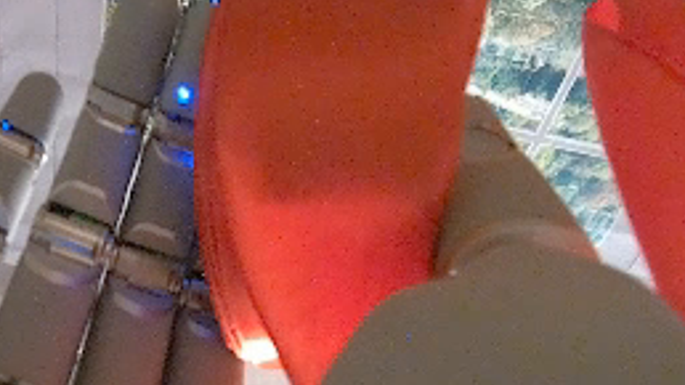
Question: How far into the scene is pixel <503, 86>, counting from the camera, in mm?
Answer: 648 mm

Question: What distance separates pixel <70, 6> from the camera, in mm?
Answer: 560 mm

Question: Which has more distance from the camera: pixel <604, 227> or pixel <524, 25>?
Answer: pixel <604, 227>

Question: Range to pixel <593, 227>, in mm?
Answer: 733 mm

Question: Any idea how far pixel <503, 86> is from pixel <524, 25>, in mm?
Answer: 53 mm

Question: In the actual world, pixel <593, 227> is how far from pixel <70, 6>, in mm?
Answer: 594 mm

